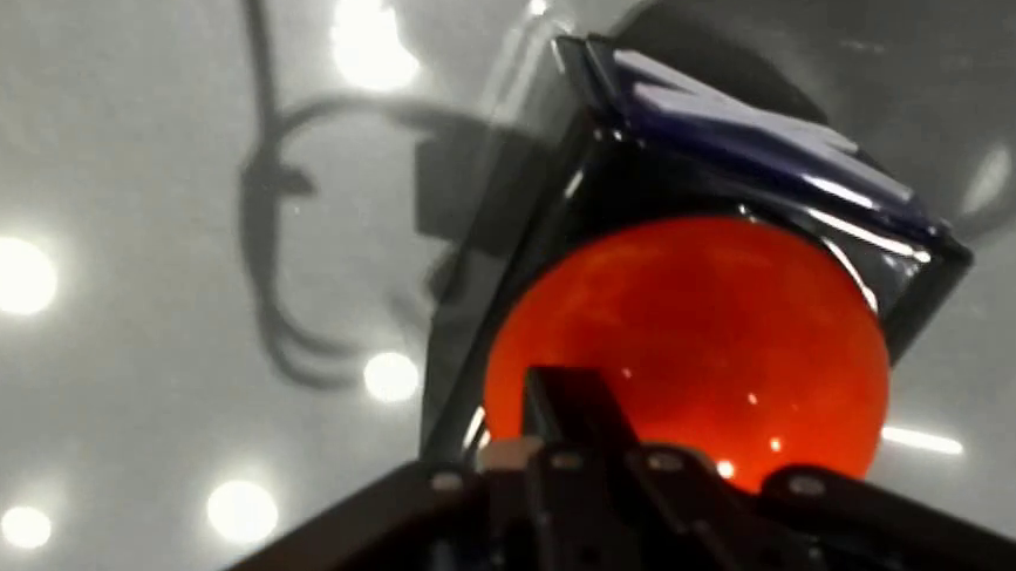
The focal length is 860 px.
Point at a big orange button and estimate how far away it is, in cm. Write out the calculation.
Location: (690, 323)
Edge pixels: (513, 308), (888, 383)
Apparent size = √((888 - 513)² + (383 - 308)²) = 382 px
Real size ≈ 7.7 cm
Distance from the camera = focal length · real size / apparent size = 860 · 7.7 / 382 = 17.3 cm
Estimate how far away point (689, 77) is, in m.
0.229
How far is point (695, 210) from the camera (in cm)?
18.5
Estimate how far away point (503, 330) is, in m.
0.190
